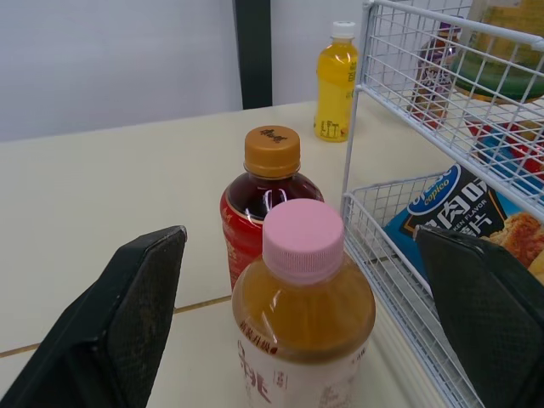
Is the width of the cap at <303, 229> under 0.5 in?
Options: Yes | No
No

In the image, should the red bottle at <270, 182> move up or down to reach the yellow bottle at <337, 63>?
Options: down | up
up

Is the red bottle at <270, 182> farther from the camera than the cap at <303, 229>? Answer farther if so, closer if not.
Options: closer | farther
farther

Using the wrist camera's axes, express the position of the cap at <303, 229> relative to the yellow bottle at <337, 63> as left/right, up/down and forward/back distances.
Options: 3 in right, then 8 in down, then 12 in back | 3 in left, then 8 in down, then 12 in back | 3 in left, then 8 in up, then 12 in back | 3 in right, then 8 in up, then 12 in back
3 in left, then 8 in down, then 12 in back

